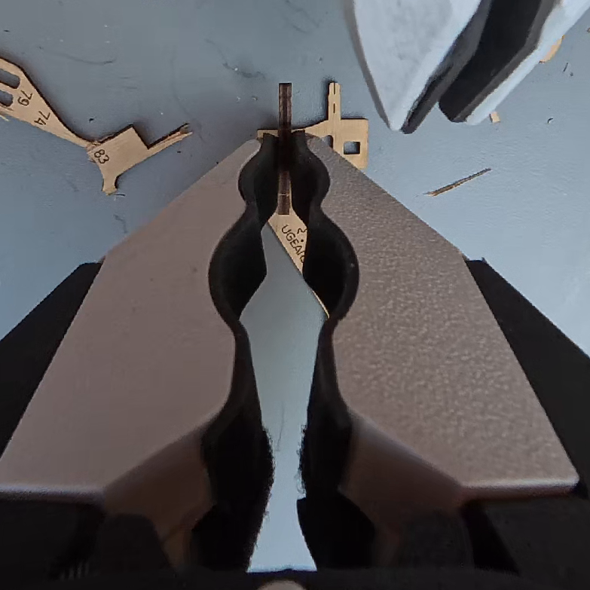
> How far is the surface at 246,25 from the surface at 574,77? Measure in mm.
88
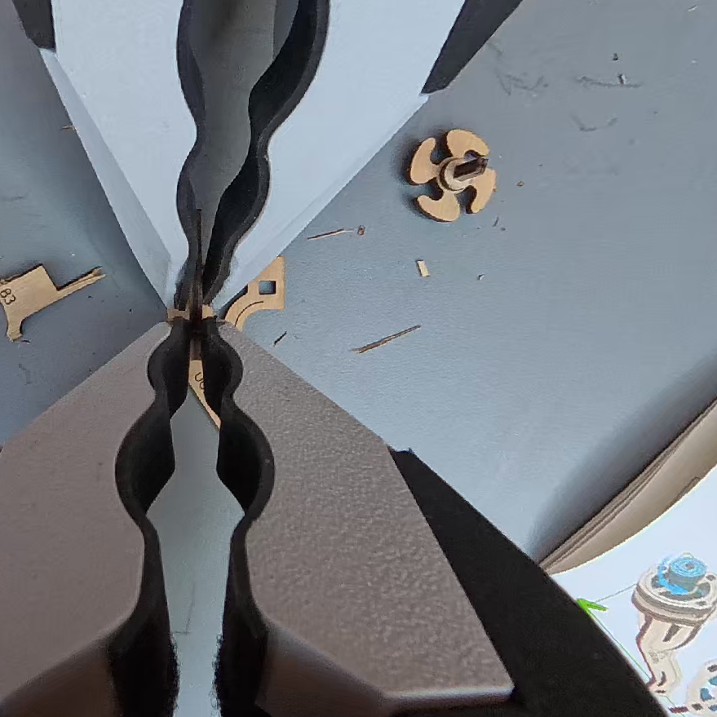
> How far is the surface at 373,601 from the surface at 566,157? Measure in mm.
145
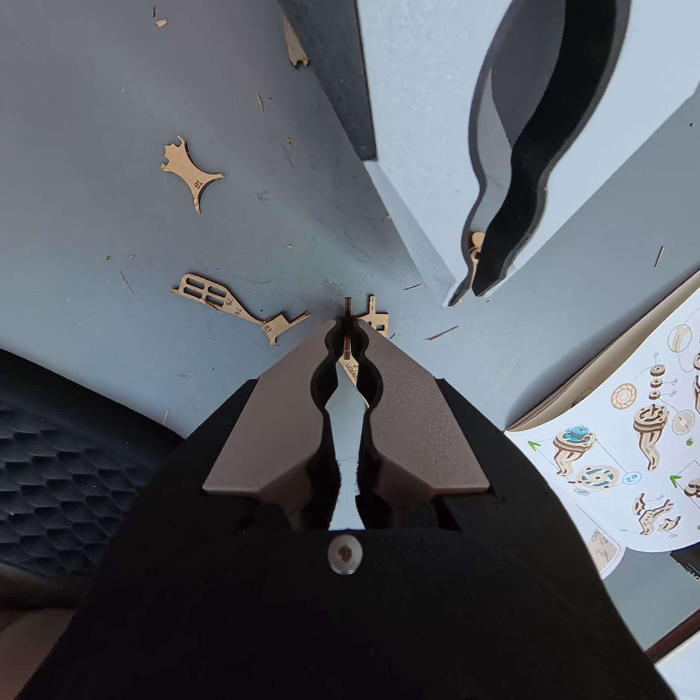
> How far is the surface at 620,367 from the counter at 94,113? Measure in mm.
277
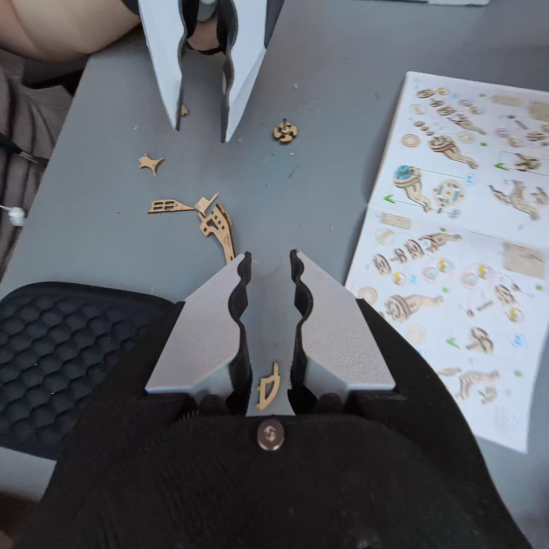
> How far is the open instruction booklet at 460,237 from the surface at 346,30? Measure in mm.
257
